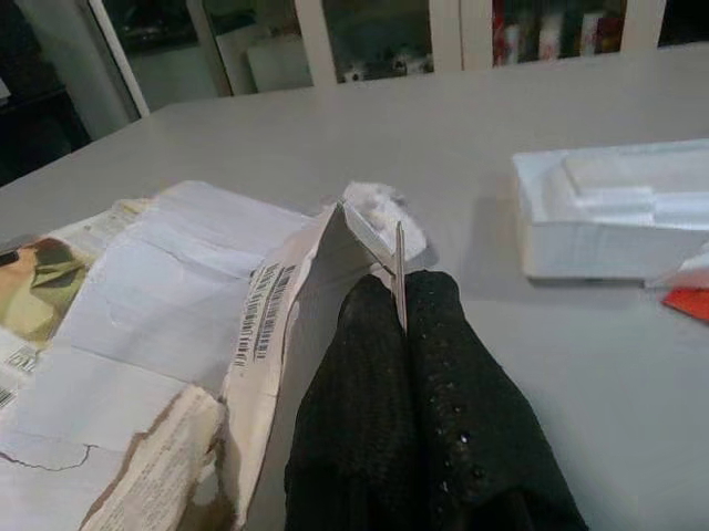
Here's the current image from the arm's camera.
| depth separation the spot at column 254, row 420 to the spot at column 10, row 299 | 9.9 centimeters |
| the barcode label @ column 264, row 311 camera range | 10.8 centimeters |
| farther of the spot at column 399, row 347 and the spot at column 613, row 233 | the spot at column 613, row 233 |
| viewer distance to the spot at column 308, row 406 | 6.3 centimeters |
